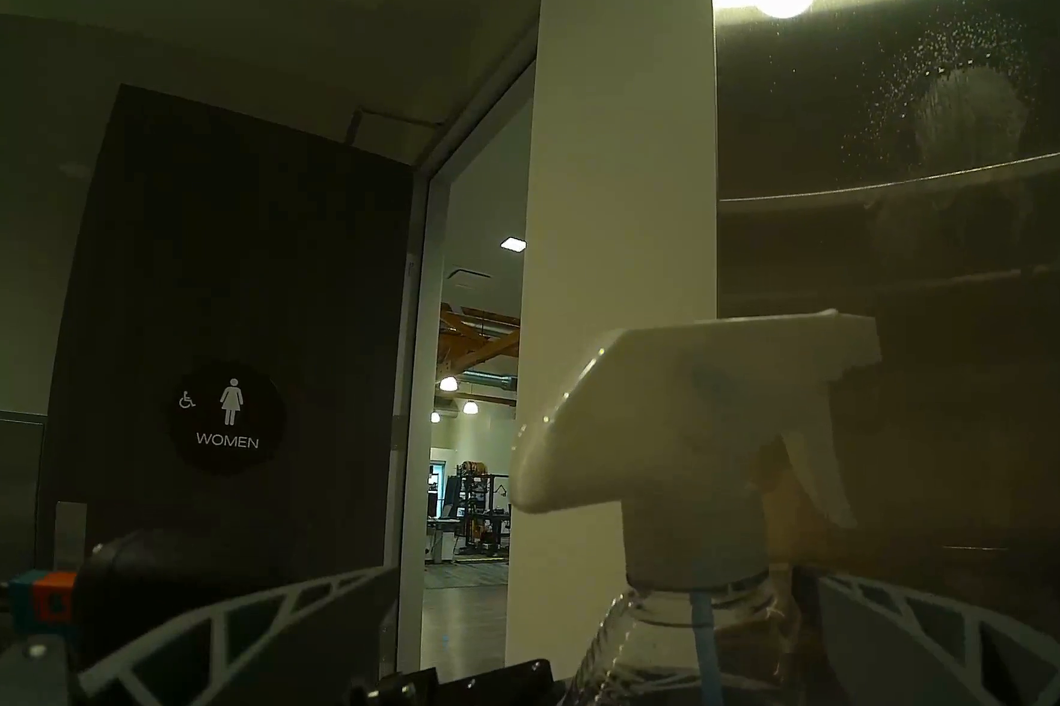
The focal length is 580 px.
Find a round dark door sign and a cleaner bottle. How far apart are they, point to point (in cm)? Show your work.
Round dark door sign: pixel (223, 407), depth ≈ 148.8 cm
Cleaner bottle: pixel (667, 416), depth ≈ 11.8 cm
Gap in the image plane ≈ 101.1 cm
Depth gap = 148.8 − 11.8 = 137.0 cm
Total distance = √(gap in the image plane² + depth gap²) = √(101.1² + 137.0²) = 170.3 cm
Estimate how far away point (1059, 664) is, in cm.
5.9
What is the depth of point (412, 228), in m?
1.88
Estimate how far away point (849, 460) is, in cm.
20.0
